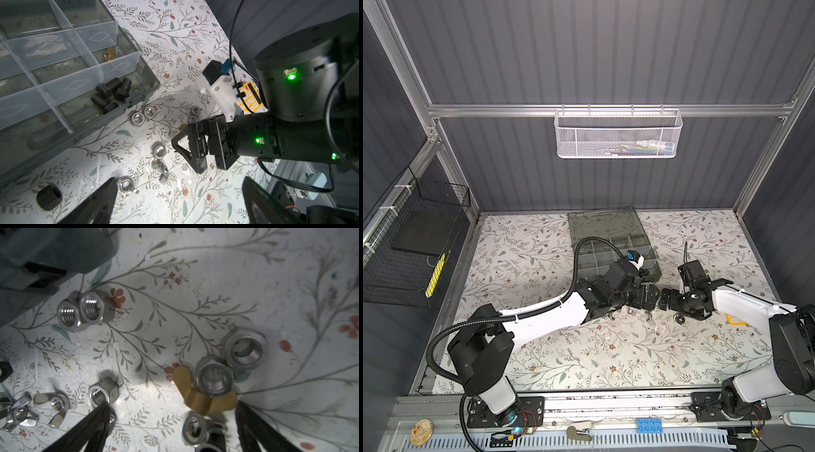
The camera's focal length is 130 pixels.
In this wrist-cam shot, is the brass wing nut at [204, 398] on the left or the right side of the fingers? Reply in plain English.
Right for the brass wing nut at [204, 398].
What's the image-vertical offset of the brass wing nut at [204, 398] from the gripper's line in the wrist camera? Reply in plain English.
Should be 11 millimeters up.
